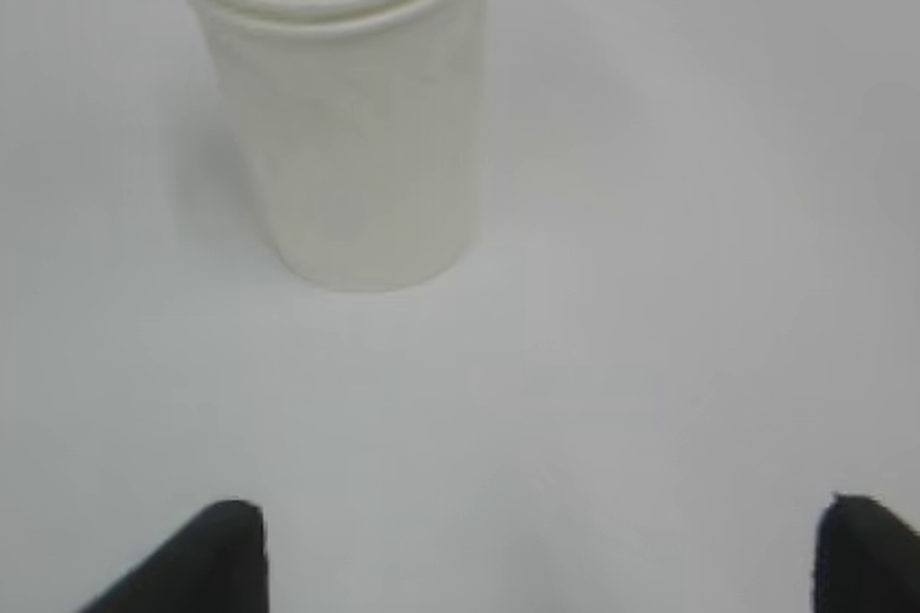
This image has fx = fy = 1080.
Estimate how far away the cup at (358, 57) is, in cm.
22.1
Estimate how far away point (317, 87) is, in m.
0.212
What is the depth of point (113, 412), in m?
0.238
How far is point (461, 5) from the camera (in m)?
0.216
